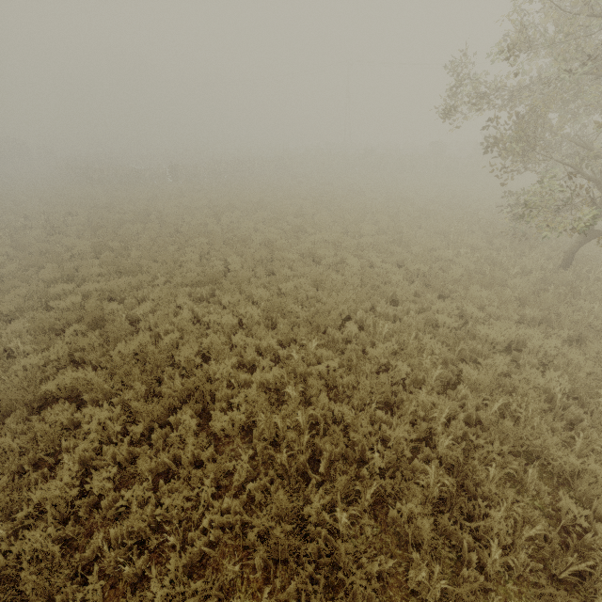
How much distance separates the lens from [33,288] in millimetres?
9383

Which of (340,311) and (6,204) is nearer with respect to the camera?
(340,311)

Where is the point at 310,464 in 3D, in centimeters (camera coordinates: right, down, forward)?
(16, 271, 500)

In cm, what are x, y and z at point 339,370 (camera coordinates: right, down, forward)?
(82, 148, 646)

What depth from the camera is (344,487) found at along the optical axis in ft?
14.3

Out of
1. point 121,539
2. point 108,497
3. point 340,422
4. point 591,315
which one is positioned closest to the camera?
point 121,539

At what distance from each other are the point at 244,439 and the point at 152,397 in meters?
2.27

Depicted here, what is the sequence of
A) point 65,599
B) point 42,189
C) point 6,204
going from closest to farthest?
point 65,599 → point 6,204 → point 42,189

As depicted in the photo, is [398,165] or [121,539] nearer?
[121,539]

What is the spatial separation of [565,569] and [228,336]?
22.9 ft

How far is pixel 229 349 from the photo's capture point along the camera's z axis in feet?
24.8

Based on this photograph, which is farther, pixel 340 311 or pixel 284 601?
pixel 340 311

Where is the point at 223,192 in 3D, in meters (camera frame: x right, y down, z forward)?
(-6.13, -8.58, 23.77)

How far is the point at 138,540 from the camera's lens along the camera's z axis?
4.00 metres

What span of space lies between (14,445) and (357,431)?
221 inches

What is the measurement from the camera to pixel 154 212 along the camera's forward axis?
58.1 feet

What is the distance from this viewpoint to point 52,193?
78.5ft

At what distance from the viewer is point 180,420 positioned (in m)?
5.45

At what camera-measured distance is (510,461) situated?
15.8ft

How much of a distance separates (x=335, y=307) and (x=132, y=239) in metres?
10.8

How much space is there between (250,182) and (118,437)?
23835 millimetres

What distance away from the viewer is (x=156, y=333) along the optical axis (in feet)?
25.8

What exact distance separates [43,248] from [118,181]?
1836cm
